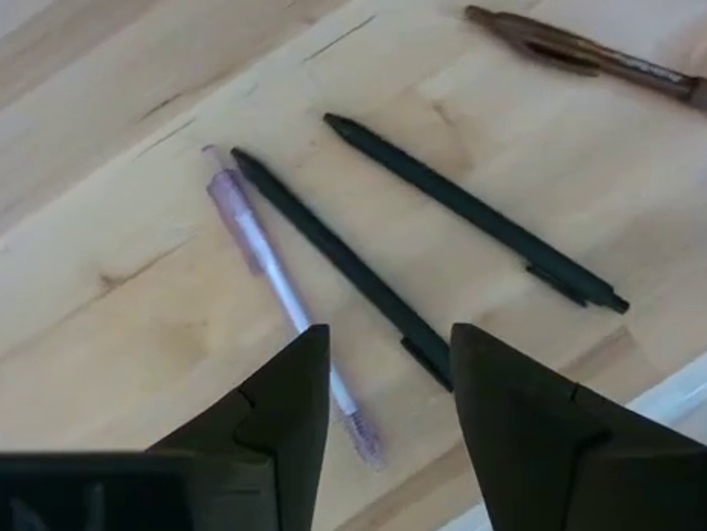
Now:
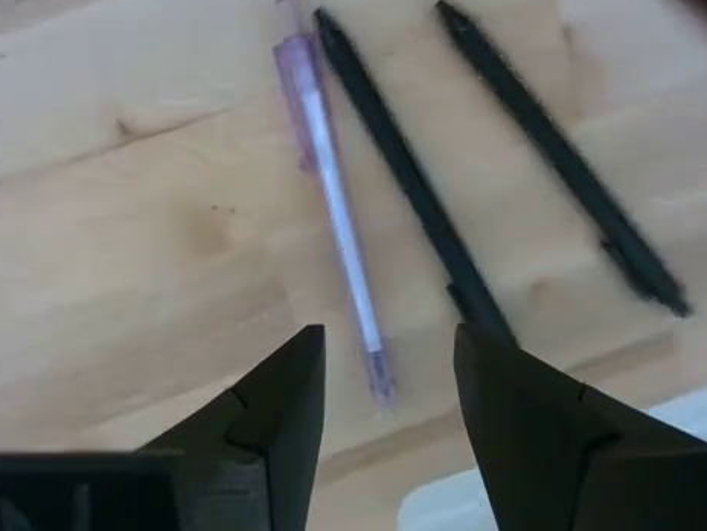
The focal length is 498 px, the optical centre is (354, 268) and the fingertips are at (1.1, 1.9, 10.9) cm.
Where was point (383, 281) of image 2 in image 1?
[343, 350]
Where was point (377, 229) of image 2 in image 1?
[327, 309]
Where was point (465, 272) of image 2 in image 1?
[412, 323]
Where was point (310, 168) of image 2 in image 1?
[257, 270]
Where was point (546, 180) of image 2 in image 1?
[459, 228]
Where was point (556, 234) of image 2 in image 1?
[486, 270]
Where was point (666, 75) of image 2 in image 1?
[533, 115]
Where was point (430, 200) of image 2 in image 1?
[362, 271]
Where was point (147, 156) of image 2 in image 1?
[127, 296]
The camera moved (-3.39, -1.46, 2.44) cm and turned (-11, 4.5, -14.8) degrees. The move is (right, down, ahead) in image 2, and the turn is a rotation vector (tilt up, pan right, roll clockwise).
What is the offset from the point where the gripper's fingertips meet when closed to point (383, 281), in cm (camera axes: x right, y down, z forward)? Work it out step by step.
In image 1: (343, 350)
Lens distortion: small
Corrected for the turn = (343, 350) rotated by (11, -4.5, 14.8) degrees = (296, 244)
Disparity in x = 296 - 383 = -87 px
Pixels from centre = 296 - 354 = -58 px
Depth = (focal length * move right - pixels from centre * move ahead) / disparity = (498 * (-3.39) - (-58) * 2.44) / (-87) = (-1688.22 - (-141.52)) / (-87) = -1546.7 / (-87) = 17.8 cm
Right of the camera = (x - centre x) * depth / focal length = (383 - 354) * 17.8 / 498 = 1.0 cm
Down from the camera = (y - centre y) * depth / focal length = (281 - 268) * 17.8 / 498 = 0.5 cm
Offset = (right, down, depth) - fingertips = (1.0, 0.5, 17.8) - (1.1, 1.9, 10.9) = (-0.1, -1.4, 6.9) cm
Is that point where the fingertips would close? no
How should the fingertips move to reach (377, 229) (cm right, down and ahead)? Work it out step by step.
In image 1: (327, 309)
Lens distortion: small
Corrected for the turn = (327, 309) rotated by (11, -4.5, 14.8) degrees = (290, 201)
Disparity in x = 290 - 377 = -87 px
Pixels from centre = 290 - 354 = -64 px
Depth = (focal length * move right - pixels from centre * move ahead) / disparity = (498 * (-3.39) - (-64) * 2.44) / (-87) = (-1688.22 - (-156.16)) / (-87) = -1532.06 / (-87) = 17.6 cm
Right of the camera = (x - centre x) * depth / focal length = (377 - 354) * 17.6 / 498 = 0.8 cm
Down from the camera = (y - centre y) * depth / focal length = (229 - 268) * 17.6 / 498 = -1.4 cm
Offset = (right, down, depth) - fingertips = (0.8, -1.4, 17.6) - (1.1, 1.9, 10.9) = (-0.3, -3.3, 6.7) cm
Is that point where the fingertips would close? no
